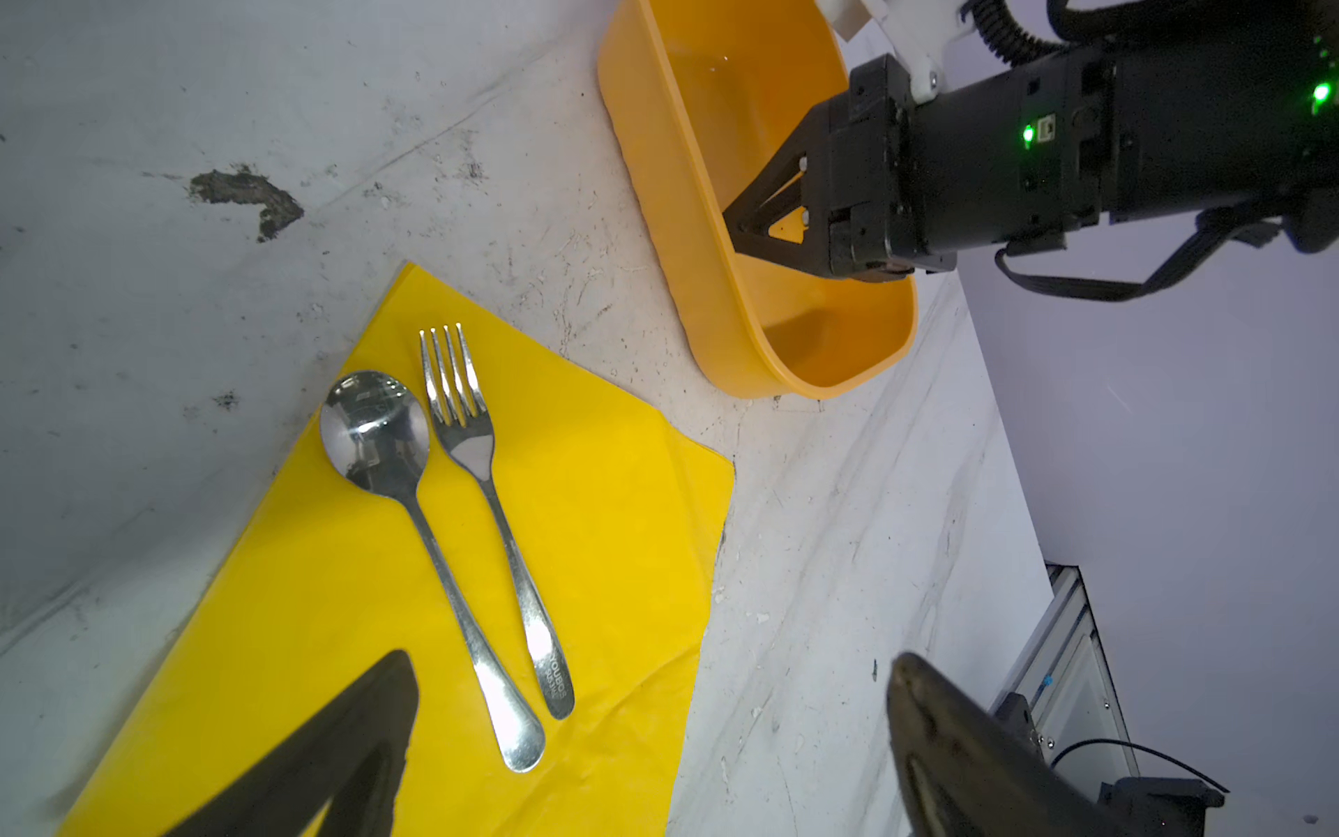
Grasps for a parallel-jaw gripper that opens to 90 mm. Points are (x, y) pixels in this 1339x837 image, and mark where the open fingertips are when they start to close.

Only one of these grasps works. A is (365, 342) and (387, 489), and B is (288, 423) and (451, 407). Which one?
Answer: B

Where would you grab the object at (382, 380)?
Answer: [[291, 451], [448, 402]]

